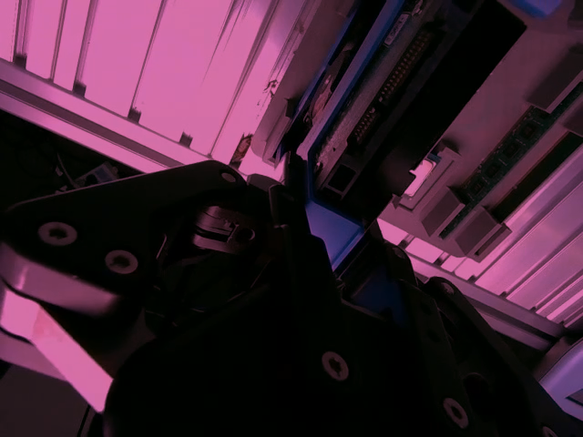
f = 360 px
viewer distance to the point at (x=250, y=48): 236mm
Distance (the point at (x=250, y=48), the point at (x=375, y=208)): 162mm
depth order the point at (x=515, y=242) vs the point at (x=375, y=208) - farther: the point at (x=515, y=242)
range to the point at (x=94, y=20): 229mm
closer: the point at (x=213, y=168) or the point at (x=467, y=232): the point at (x=213, y=168)
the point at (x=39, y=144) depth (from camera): 1152mm
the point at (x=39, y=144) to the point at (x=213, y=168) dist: 1323mm
